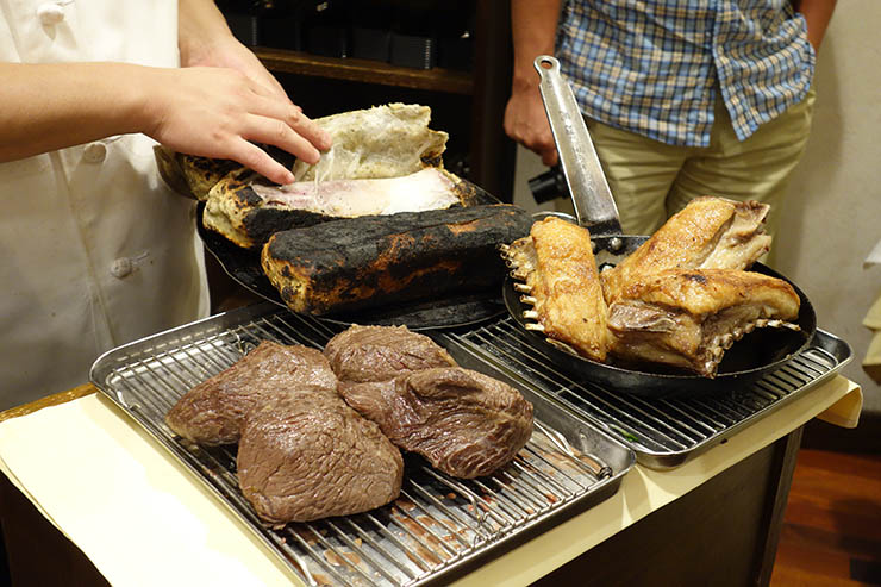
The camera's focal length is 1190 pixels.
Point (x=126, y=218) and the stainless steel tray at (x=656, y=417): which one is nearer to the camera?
stainless steel tray at (x=656, y=417)
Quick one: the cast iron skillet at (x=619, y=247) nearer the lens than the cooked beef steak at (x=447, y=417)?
No.
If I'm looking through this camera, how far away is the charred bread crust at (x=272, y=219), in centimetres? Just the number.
117.0
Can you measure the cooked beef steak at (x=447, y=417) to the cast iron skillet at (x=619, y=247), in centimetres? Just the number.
32.8
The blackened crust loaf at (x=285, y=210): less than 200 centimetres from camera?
Yes.
